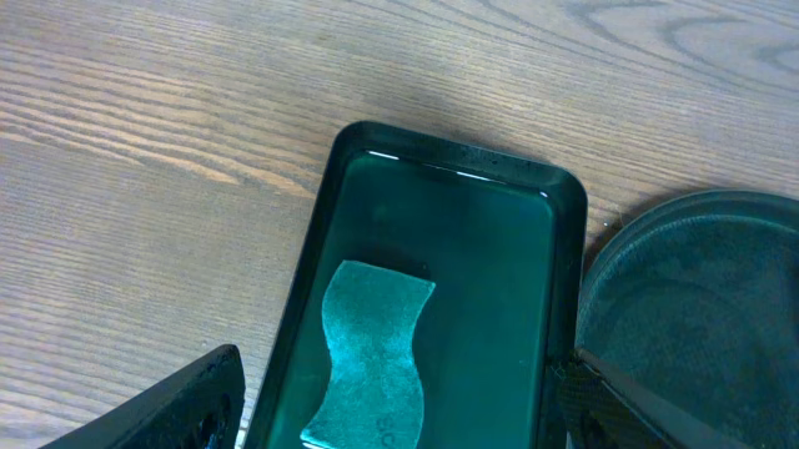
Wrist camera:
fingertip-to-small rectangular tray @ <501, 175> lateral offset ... Right by 78mm
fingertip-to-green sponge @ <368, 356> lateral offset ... Left by 21mm
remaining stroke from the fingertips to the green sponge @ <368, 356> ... 124mm
